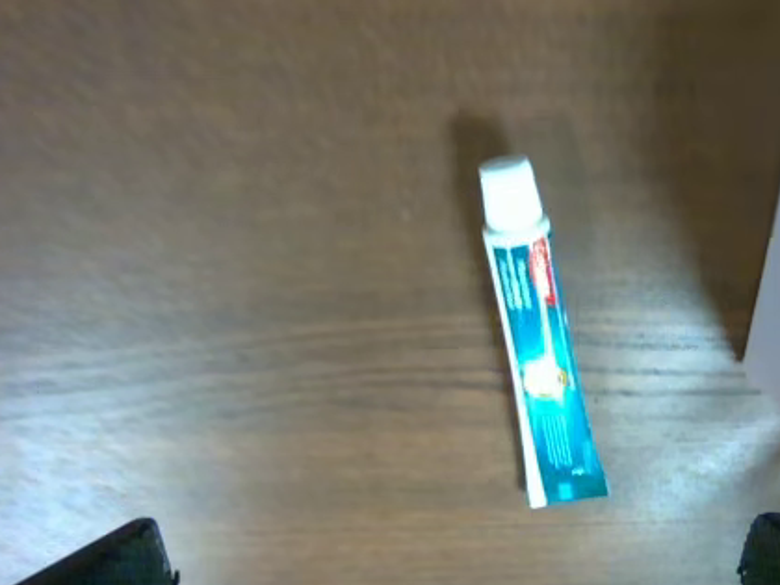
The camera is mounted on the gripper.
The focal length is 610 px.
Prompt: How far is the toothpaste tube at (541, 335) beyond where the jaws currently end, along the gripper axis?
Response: 4.5 in

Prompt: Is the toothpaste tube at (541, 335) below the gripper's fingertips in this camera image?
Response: no

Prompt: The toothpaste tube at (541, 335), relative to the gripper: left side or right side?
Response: right

